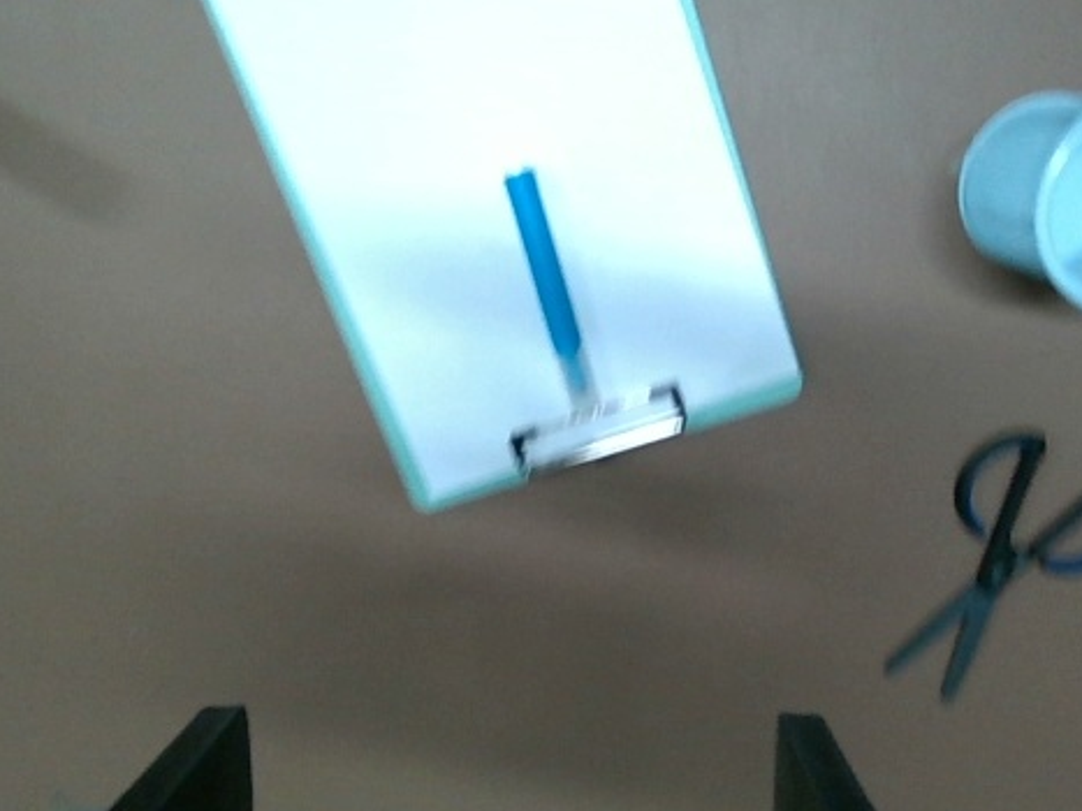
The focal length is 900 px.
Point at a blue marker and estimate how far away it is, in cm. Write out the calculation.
Position in the image: (520, 184)
Edges: (518, 173), (586, 407)
Size in pixels = sqrt((586 - 518)^2 + (407 - 173)^2) = 244 px
True size: about 12.5 cm
Distance from the camera = focal length * true size / size in pixels = 900 * 12.5 / 244 = 46.1 cm
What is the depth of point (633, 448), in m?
0.487
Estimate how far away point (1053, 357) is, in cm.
45.9
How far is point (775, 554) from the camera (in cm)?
49.9
